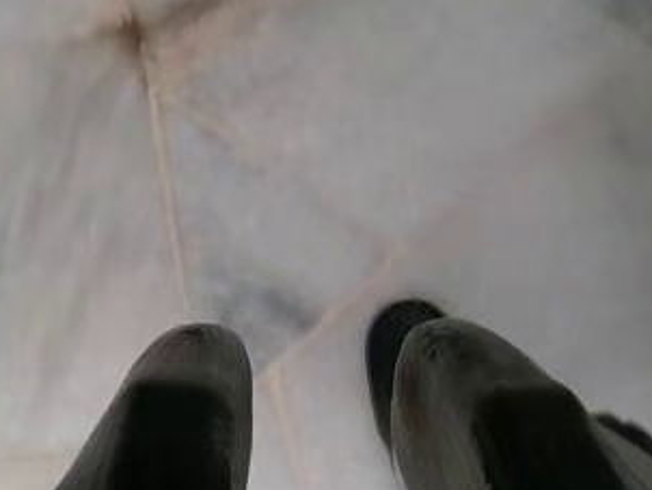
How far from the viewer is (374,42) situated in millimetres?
647

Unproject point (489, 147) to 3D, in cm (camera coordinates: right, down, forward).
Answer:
(11.5, -6.8, 63.9)

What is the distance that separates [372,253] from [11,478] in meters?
0.324

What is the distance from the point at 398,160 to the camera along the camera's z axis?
64.1 centimetres

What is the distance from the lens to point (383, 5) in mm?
648

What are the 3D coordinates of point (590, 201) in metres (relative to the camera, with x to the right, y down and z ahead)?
(0.185, -0.029, 0.634)

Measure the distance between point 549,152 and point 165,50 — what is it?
0.288 m

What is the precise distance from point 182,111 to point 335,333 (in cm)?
19.9

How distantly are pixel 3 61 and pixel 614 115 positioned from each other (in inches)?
17.76

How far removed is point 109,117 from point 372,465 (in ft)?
1.057

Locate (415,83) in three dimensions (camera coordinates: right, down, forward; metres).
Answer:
(0.063, -0.115, 0.644)

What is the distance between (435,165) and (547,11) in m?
0.133

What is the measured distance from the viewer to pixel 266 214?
2.114 feet

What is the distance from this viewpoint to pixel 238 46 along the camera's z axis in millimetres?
652

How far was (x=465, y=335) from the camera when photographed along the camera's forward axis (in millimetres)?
95

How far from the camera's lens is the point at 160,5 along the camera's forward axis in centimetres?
65.7

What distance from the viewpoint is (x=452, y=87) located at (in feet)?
2.108

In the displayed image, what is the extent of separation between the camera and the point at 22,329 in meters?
0.652
